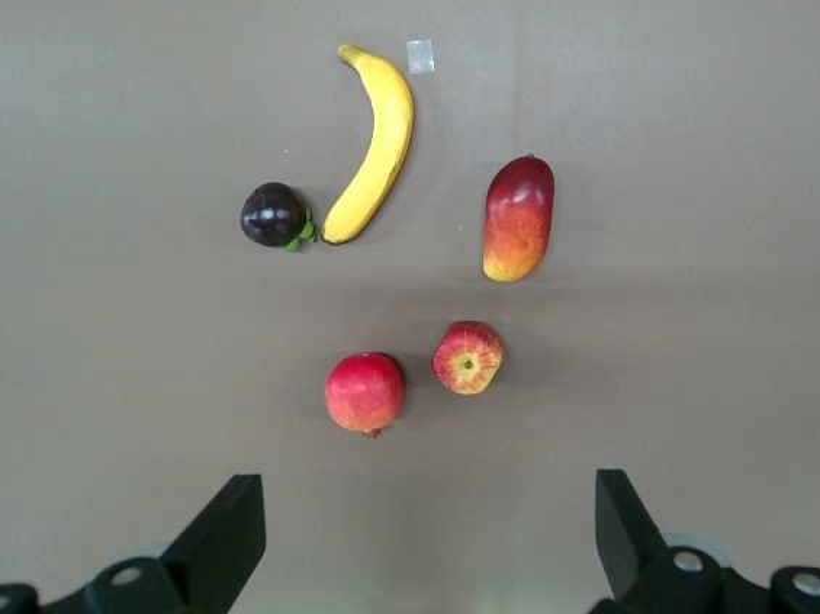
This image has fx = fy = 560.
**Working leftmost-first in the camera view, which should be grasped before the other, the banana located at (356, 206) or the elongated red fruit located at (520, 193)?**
the banana

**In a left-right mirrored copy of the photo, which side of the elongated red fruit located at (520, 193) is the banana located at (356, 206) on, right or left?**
right

